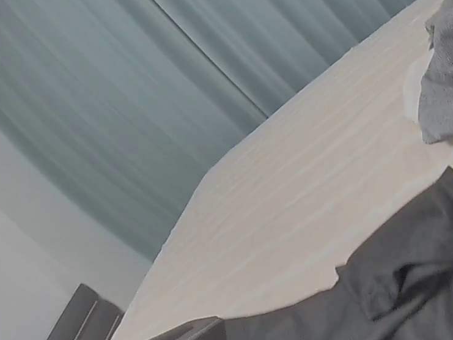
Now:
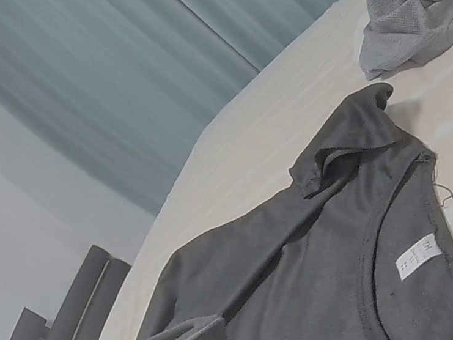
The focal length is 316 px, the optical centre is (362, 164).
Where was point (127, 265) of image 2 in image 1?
[118, 311]
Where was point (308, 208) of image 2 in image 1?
[374, 336]
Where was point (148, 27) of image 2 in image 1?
[155, 62]
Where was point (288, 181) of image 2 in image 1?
[331, 279]
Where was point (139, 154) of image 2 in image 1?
[136, 193]
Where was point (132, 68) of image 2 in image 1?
[136, 103]
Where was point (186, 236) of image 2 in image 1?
[185, 311]
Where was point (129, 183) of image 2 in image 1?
[125, 222]
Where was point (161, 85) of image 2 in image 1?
[164, 123]
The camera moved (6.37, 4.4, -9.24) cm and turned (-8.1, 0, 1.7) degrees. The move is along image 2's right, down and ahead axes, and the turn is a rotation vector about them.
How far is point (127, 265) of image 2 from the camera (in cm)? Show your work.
Match in image 1: (118, 311)
Lens distortion: too large to triangulate
Depth by eye ≈ 192.9 cm
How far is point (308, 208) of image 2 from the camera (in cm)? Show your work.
Match in image 1: (374, 336)
Lens distortion: too large to triangulate
Depth by eye ≈ 30.5 cm
